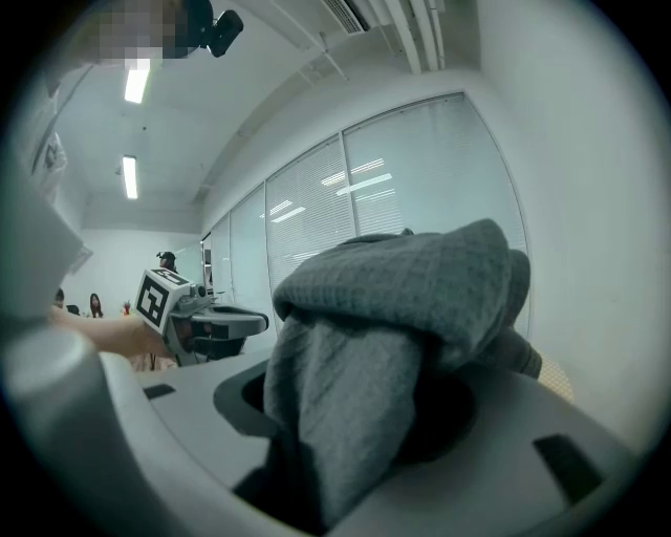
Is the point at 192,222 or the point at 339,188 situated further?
the point at 192,222

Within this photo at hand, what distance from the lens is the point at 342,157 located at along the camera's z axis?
3.852 feet

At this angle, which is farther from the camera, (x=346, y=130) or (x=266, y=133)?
(x=266, y=133)

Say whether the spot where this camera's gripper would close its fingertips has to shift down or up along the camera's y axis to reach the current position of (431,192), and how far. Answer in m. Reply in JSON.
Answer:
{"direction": "up", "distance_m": 0.522}

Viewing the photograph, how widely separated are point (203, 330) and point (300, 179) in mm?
1584

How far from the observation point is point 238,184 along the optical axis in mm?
2116

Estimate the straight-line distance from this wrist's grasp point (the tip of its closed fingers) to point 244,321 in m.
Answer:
0.134

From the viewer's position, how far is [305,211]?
1384 mm

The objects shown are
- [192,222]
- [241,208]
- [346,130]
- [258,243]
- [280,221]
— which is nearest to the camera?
[346,130]

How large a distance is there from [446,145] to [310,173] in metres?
1.132

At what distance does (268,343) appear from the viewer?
1751mm

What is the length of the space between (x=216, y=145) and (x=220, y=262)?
6.669 feet

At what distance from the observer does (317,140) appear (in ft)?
4.214

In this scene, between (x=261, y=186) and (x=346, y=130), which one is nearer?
(x=346, y=130)

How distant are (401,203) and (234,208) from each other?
2.470 metres

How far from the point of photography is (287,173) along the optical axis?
1518 millimetres

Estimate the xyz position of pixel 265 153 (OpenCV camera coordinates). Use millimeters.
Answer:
(-947, -1489, 1727)

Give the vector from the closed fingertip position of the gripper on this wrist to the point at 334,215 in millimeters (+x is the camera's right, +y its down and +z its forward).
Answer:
(-13, -456, 1115)

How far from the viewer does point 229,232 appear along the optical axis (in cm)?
228.1

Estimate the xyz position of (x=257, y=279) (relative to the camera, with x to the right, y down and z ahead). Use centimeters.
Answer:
(-98.0, 16.3, 181.2)

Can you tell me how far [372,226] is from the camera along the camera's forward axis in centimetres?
108.6

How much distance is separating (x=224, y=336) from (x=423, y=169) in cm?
124.2

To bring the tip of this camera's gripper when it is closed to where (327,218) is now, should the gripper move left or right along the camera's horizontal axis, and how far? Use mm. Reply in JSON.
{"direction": "left", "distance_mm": 73}

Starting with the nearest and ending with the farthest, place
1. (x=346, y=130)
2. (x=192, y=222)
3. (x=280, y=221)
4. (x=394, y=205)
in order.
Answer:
(x=394, y=205)
(x=346, y=130)
(x=280, y=221)
(x=192, y=222)

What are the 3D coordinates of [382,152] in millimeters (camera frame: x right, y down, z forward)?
(335, -854, 1015)

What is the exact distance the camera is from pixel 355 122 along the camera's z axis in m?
1.067

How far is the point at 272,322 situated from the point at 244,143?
9.547ft
